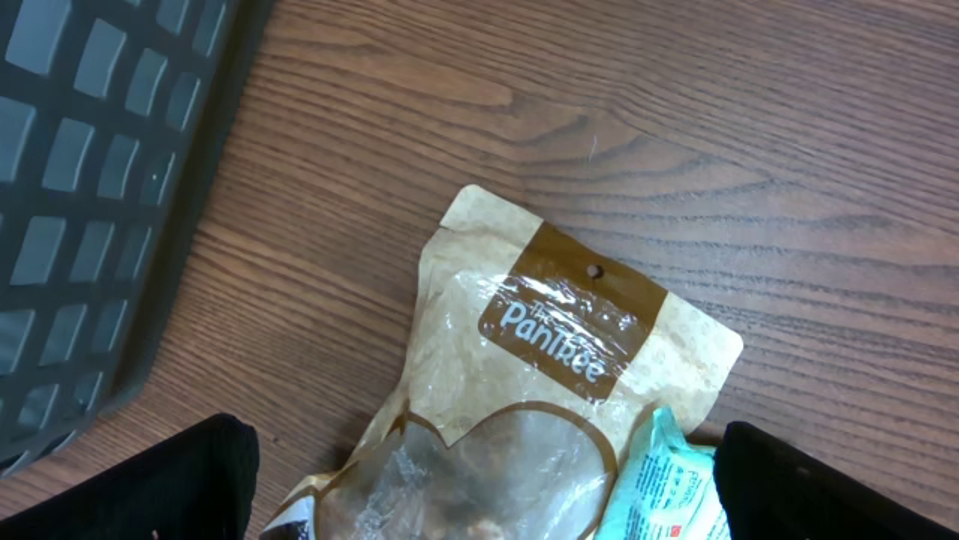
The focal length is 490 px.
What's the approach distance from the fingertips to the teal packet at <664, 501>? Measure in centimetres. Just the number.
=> 7.0
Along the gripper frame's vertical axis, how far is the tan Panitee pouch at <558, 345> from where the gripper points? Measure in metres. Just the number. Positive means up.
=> -0.056
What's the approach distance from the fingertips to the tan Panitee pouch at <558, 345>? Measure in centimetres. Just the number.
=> 11.4
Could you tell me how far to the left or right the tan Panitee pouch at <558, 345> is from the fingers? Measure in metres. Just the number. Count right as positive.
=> 0.036
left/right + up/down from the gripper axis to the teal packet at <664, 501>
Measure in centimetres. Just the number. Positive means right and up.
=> 7.8, -10.5
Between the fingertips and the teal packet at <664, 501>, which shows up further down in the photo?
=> the teal packet at <664, 501>
